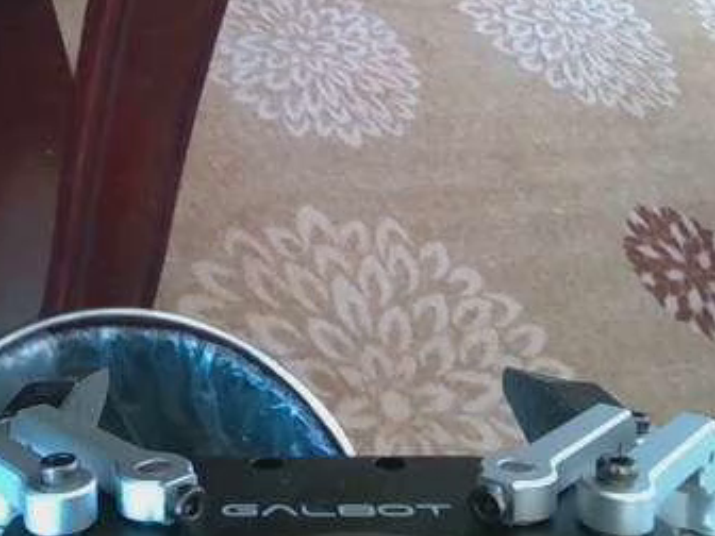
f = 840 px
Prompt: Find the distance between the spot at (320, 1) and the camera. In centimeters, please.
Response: Roughly 111.6 cm.

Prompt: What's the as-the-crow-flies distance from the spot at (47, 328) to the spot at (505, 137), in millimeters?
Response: Roughly 820 mm.

